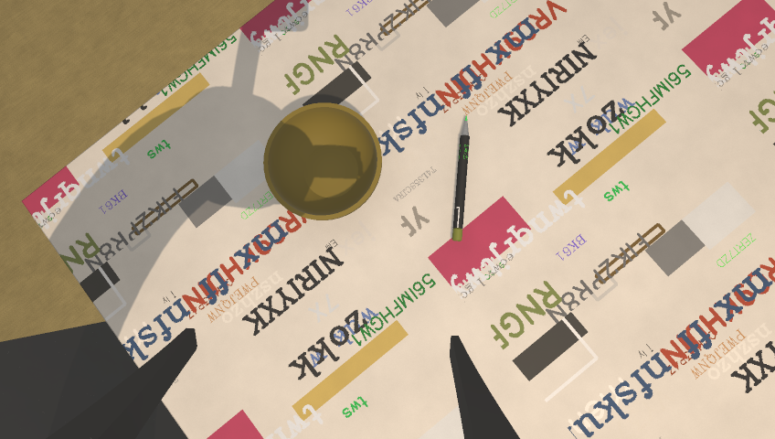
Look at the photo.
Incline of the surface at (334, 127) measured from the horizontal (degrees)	54
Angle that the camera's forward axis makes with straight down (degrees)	6
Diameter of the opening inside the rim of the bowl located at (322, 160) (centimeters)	8.5
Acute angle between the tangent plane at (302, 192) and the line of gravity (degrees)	43
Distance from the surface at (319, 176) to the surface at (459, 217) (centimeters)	12.4
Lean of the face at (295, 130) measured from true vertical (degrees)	22
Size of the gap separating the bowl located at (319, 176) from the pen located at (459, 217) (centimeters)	6.8
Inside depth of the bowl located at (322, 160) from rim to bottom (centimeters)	3.7
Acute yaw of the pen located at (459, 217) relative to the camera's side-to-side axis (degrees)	85
